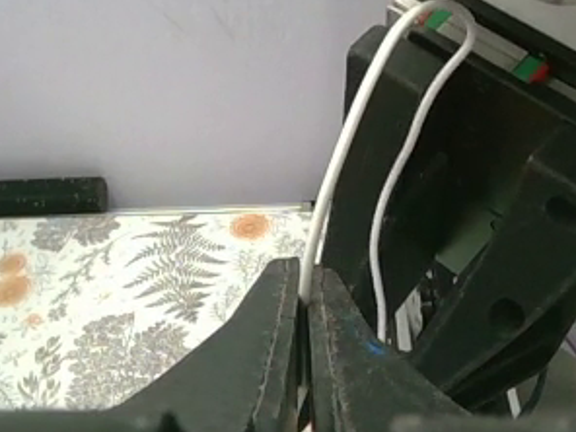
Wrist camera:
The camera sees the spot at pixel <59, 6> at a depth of 72.2 cm.
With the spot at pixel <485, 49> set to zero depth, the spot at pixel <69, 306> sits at 55.1 cm.
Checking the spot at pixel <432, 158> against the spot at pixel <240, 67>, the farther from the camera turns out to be the spot at pixel <240, 67>.
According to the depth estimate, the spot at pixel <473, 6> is 16.2 cm from the camera.
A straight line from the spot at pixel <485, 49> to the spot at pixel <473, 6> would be 1.0 cm long.
